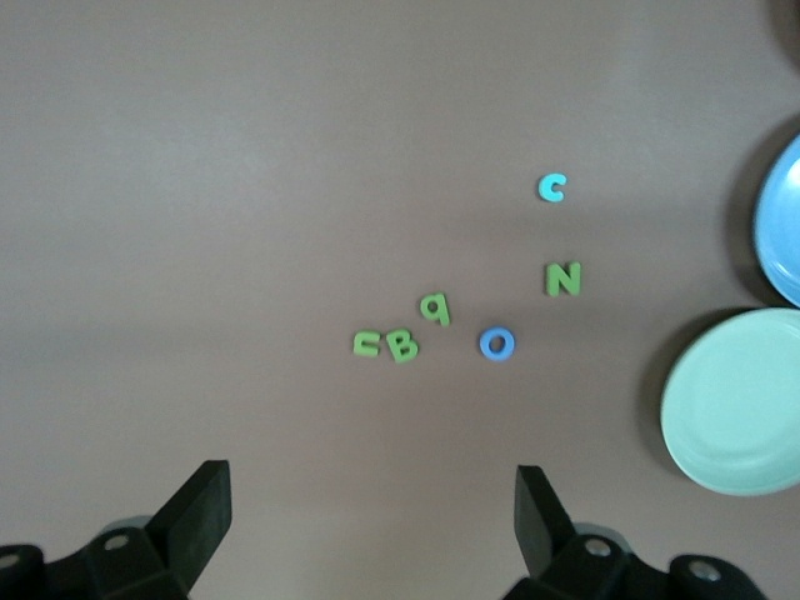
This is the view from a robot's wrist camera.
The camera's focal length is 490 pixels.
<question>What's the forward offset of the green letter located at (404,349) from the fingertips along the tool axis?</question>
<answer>0.318 meters</answer>
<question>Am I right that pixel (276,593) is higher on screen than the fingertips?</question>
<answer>no</answer>
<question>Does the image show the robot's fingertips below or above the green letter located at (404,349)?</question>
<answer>below</answer>
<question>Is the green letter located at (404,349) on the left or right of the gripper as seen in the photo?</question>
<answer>right</answer>
